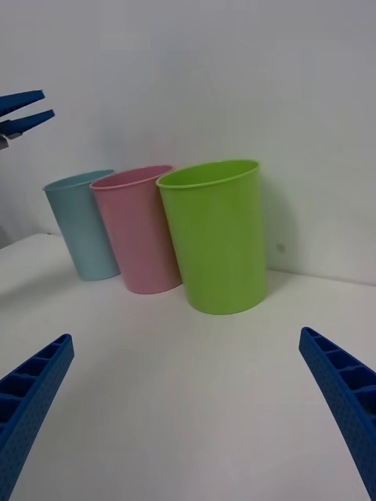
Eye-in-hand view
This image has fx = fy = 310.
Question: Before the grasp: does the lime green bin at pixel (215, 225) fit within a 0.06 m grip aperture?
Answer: no

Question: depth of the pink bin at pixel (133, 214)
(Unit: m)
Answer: 0.536 m

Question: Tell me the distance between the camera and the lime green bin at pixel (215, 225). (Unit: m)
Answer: 0.443 m

